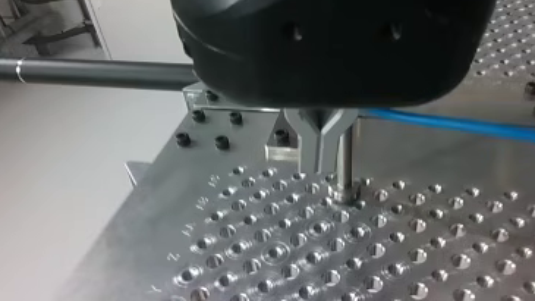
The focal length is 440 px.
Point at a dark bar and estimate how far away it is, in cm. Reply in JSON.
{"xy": [156, 77], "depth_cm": 47.3}
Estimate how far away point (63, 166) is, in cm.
145.8
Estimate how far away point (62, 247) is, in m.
1.198
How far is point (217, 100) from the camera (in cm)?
36.2
